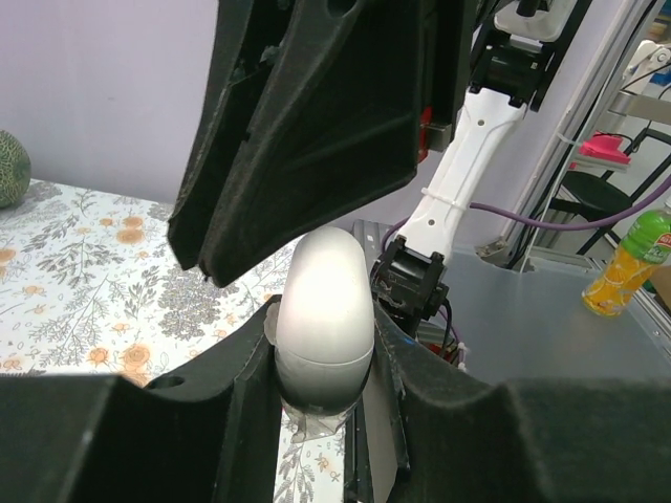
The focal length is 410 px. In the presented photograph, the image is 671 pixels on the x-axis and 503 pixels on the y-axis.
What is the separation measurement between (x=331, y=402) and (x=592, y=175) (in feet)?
6.727

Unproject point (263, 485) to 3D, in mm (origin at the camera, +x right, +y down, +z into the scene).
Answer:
(-13, 48, 85)

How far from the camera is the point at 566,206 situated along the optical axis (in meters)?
1.008

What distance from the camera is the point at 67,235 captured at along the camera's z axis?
60.7cm

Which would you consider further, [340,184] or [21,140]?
[21,140]

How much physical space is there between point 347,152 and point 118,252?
22.25 inches

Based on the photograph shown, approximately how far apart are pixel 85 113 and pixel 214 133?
71.2 cm

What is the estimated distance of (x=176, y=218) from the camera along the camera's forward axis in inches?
4.68

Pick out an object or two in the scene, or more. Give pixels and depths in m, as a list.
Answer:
- white pill-shaped case (327, 293): 0.097 m

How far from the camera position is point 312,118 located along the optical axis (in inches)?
4.45

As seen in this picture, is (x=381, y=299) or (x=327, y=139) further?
(x=381, y=299)

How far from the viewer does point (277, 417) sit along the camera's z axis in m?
0.107

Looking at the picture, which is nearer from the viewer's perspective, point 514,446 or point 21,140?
point 514,446

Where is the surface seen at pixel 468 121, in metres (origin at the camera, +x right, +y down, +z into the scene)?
(0.153, -0.146, 0.444)

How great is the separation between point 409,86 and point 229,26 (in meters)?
0.056

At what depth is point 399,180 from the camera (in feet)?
0.468

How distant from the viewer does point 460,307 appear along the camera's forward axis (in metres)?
0.644

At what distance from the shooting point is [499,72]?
0.431 m
